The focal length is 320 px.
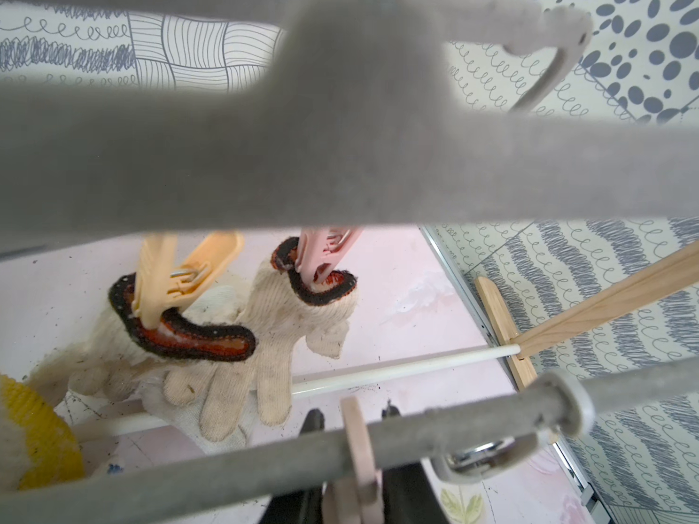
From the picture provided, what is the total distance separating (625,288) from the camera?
1.027ft

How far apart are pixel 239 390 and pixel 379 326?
0.601 feet

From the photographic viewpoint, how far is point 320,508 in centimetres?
6.3

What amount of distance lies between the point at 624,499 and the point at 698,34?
51.7cm

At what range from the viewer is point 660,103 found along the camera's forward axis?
304 millimetres

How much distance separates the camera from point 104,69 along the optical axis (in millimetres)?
356

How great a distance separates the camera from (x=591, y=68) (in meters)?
0.340

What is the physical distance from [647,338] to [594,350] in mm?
61

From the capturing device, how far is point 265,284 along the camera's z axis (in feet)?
0.545

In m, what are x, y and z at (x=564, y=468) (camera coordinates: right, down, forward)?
(0.273, 0.245, 0.411)

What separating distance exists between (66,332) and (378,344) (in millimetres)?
303

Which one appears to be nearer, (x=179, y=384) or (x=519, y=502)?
(x=179, y=384)

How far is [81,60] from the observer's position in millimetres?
338

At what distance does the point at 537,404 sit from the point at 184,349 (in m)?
0.137

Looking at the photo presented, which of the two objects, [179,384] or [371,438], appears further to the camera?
[179,384]

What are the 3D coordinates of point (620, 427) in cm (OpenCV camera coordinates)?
(34.8, 19.8, 41.1)

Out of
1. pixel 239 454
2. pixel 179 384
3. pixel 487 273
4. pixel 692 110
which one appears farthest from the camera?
pixel 487 273

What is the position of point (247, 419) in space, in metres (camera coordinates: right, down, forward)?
(-0.090, 0.129, 0.284)

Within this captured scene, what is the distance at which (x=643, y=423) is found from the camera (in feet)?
1.273

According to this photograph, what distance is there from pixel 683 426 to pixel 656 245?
0.194 metres

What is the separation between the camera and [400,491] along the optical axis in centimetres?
6.3

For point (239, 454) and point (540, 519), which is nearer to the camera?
point (239, 454)

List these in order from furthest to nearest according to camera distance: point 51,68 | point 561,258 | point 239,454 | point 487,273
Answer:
point 487,273
point 561,258
point 51,68
point 239,454
